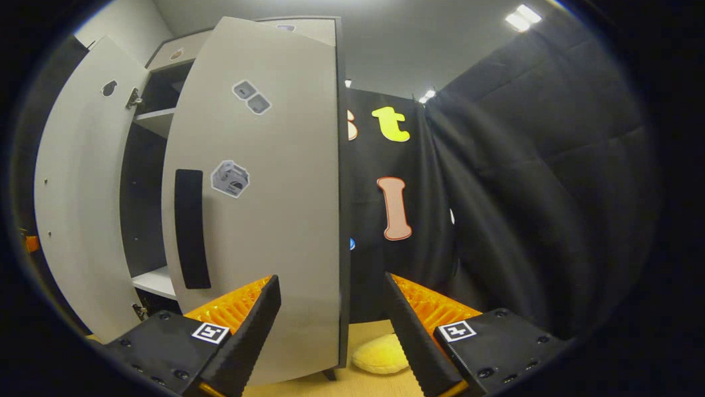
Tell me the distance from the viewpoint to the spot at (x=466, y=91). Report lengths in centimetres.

86.4 cm

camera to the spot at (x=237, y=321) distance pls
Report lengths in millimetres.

79 mm

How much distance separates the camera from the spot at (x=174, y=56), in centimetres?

31.2 cm

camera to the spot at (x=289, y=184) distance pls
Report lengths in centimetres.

28.2 cm

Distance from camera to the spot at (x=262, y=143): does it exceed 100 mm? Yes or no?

yes

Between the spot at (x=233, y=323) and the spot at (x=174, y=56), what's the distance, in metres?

0.732 m

